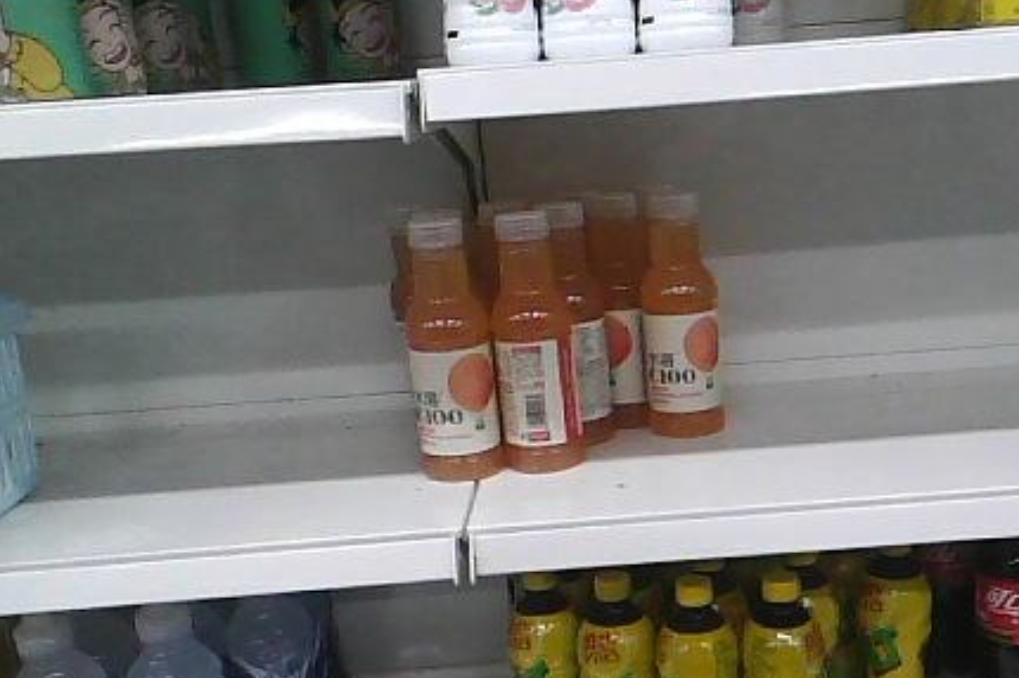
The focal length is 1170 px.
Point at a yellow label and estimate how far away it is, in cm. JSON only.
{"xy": [612, 650], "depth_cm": 94.8}
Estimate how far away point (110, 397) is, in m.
1.116
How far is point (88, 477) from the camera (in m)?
0.982
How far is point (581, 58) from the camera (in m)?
0.785
